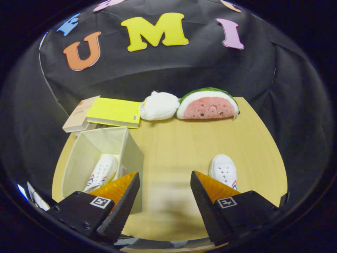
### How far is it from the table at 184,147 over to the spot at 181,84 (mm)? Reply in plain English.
The real-world distance between the table at 184,147 and the spot at 181,84 is approximately 392 millimeters.

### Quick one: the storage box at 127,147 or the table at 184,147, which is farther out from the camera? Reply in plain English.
Seen from the camera, of the table at 184,147 and the storage box at 127,147 the further one is the table.

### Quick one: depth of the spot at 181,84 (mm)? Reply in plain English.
The camera depth at the spot at 181,84 is 577 millimeters.

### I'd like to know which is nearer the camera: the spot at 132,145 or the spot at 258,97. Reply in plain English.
Measured from the camera, the closer of the spot at 132,145 and the spot at 258,97 is the spot at 132,145.

